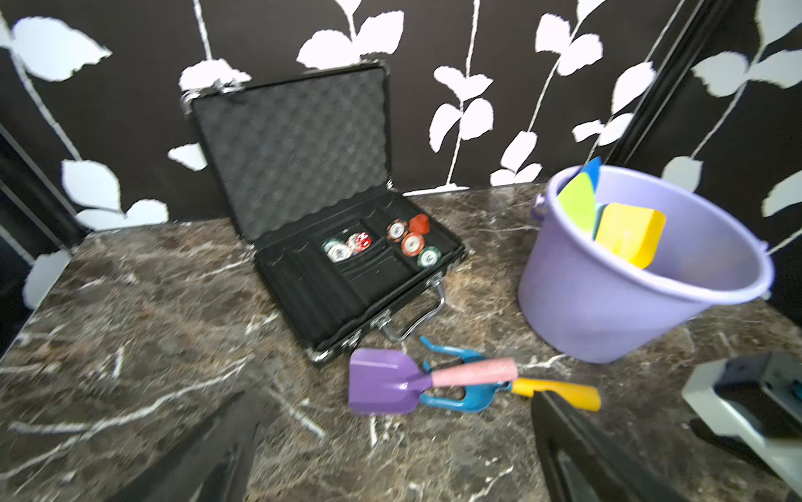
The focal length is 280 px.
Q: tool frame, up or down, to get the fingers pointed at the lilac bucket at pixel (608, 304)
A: You'd move down.
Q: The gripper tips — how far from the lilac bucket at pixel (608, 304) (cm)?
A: That's about 30.3 cm.
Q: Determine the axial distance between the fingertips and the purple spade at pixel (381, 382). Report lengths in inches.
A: 6.6 in from the fingertips.
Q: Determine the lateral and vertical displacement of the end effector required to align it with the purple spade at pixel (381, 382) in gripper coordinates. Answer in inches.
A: Move 0.6 in to the left and 8.0 in down.
